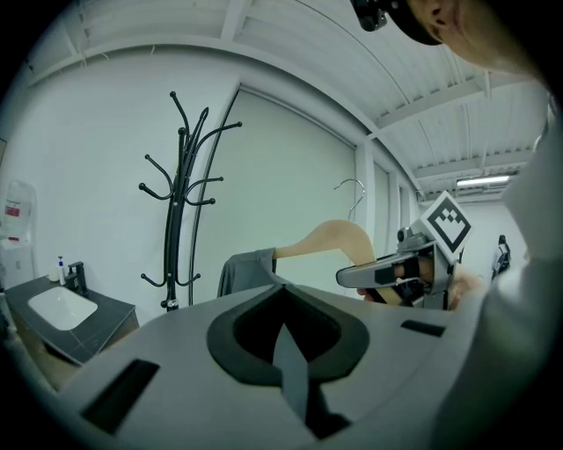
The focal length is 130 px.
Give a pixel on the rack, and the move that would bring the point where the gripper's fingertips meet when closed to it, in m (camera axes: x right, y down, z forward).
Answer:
(173,221), offset (-0.382, -0.062, 0.273)

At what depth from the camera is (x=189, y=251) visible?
2.539 feet

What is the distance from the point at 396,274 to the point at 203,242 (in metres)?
0.97

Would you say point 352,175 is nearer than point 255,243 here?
No

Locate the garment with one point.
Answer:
[247,272]

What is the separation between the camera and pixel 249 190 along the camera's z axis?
0.96 meters

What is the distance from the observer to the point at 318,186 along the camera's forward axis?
1.23 meters

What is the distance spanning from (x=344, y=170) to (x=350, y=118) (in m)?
0.69

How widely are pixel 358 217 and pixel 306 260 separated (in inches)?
32.14

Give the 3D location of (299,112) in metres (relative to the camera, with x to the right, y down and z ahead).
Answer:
(0.176, -1.155, 1.128)

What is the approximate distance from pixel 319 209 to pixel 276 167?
1.804 ft

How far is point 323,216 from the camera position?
124.2cm

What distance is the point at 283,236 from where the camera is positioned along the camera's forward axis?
1.07m

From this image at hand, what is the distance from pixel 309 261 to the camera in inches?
44.92

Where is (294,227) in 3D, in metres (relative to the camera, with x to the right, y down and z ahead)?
(0.099, 0.030, 1.110)

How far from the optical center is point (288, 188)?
3.570 ft

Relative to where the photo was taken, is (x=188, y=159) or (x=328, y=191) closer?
(x=188, y=159)

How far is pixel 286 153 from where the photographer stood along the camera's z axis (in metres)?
1.08

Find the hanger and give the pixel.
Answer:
(330,240)

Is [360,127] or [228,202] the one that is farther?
[360,127]
